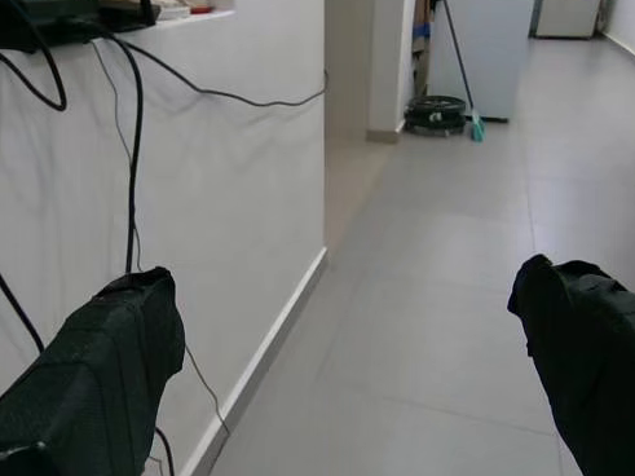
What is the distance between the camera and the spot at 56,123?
51.6 centimeters.
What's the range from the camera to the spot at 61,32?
48.3 centimeters.
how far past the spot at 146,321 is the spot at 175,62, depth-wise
62.4 centimeters.
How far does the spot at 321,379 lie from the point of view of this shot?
120.5 centimeters.
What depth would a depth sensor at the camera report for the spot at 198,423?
94.3 centimeters.
